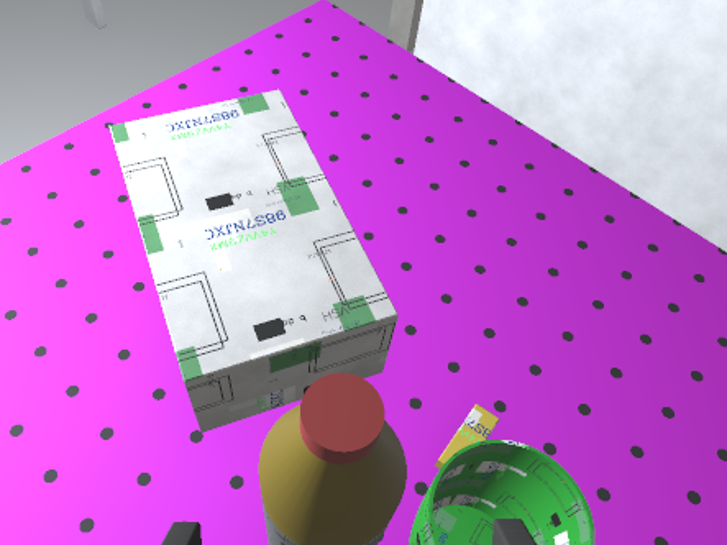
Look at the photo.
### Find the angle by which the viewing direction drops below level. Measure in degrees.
53

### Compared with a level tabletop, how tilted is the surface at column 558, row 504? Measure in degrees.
89

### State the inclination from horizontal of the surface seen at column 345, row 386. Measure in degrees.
0

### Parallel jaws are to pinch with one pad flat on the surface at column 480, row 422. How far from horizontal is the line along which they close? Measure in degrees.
90

